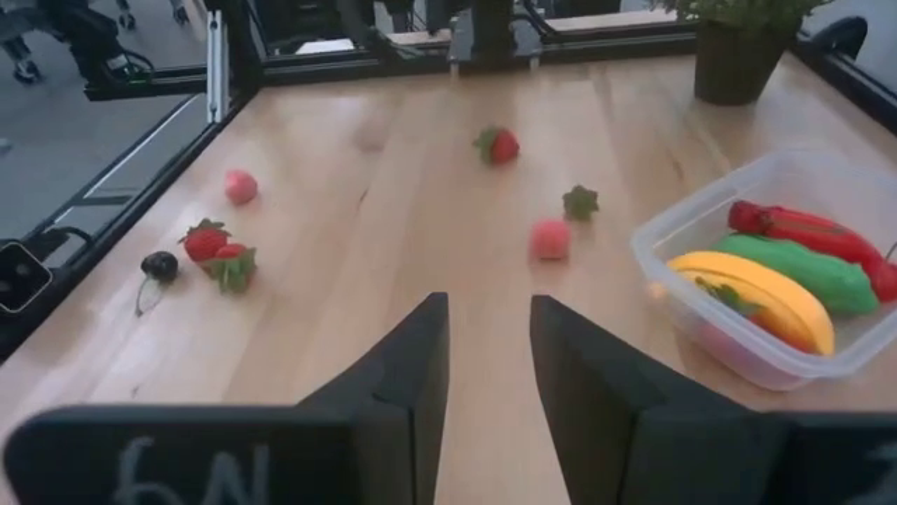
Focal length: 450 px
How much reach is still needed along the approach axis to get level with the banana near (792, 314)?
The banana is 12.2 cm ahead.
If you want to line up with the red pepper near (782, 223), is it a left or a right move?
From what I can see, right.
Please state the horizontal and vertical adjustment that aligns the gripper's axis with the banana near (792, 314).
Aligning the claw with the banana near (792, 314) in the end effector's frame takes 18.0 cm to the right and 6.3 cm down.
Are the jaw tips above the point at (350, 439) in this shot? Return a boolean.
True.
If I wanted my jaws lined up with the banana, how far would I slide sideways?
Best guess: 18.0 cm to the right.
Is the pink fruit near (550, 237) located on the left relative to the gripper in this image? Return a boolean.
False
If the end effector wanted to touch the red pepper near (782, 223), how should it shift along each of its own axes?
You'd move 21.3 cm to the right, 3.1 cm down and 18.9 cm forward.
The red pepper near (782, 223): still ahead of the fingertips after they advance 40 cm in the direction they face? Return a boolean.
False
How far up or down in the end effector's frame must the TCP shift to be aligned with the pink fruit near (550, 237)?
The up/down offset of the pink fruit near (550, 237) from the tool axis, in the end effector's frame, is 5.1 cm down.
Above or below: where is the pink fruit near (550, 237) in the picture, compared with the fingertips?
The pink fruit near (550, 237) appears above the fingertips in the picture.
